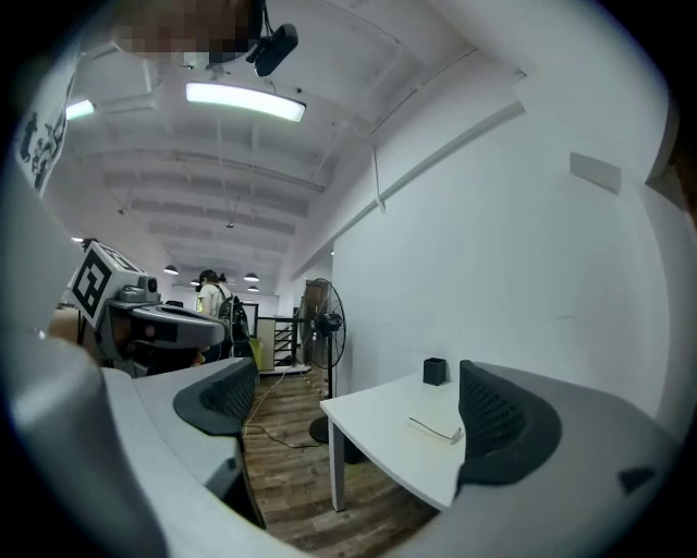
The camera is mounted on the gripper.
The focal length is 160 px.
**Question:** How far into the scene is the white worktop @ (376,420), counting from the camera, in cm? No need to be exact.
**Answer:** around 47 cm

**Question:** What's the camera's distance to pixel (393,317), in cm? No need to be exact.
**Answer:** around 116 cm

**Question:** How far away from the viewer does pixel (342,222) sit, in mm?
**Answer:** around 2014 mm

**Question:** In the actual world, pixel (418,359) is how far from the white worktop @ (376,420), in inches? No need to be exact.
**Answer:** around 22 in

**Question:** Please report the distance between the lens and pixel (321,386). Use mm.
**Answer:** around 2340 mm

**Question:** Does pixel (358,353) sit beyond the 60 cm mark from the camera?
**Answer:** yes

